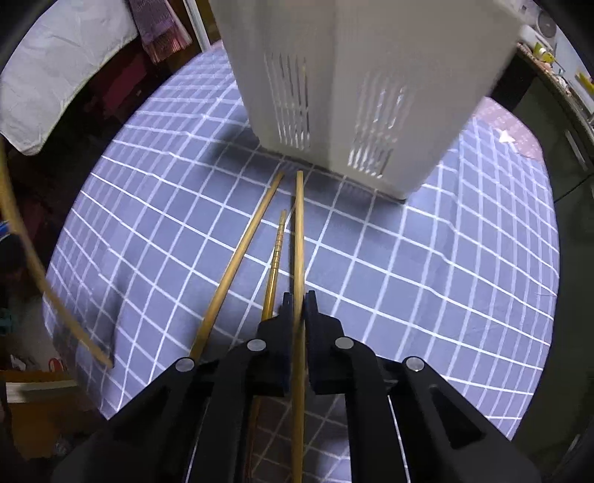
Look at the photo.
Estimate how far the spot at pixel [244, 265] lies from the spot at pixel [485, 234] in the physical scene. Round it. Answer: 0.20 m.
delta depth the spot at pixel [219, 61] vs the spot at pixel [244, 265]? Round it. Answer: 0.09 m.
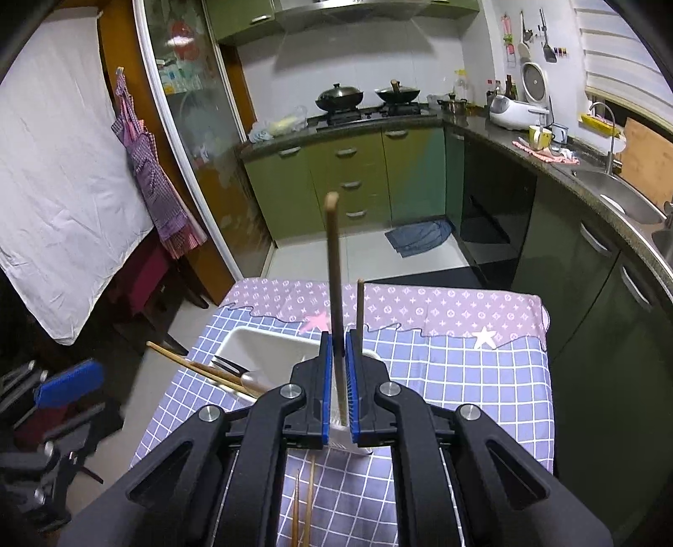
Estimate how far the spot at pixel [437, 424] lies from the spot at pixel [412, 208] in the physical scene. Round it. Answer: 1.80 m.
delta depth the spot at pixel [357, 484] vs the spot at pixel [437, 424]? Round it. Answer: 0.16 m.
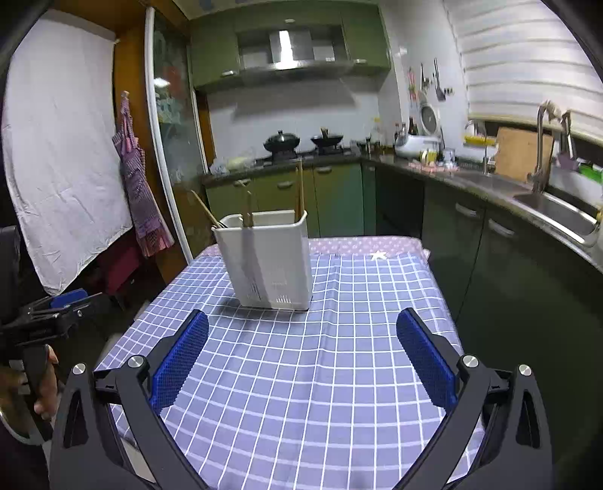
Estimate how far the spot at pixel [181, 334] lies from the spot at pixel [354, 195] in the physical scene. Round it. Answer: 1.92 m.
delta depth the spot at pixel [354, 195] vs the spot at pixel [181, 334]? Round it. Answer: 1.78 m.
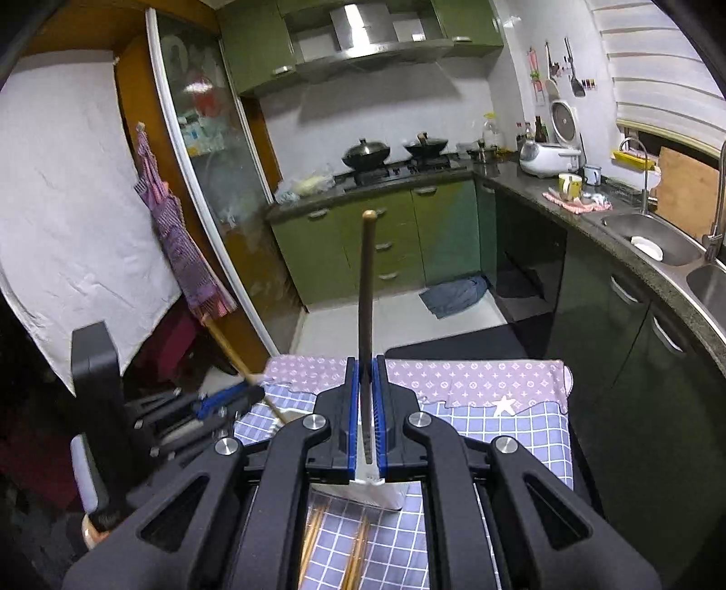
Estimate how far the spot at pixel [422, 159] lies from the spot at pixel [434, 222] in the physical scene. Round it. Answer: 0.44 m.
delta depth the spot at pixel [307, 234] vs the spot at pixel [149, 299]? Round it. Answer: 0.72 m.
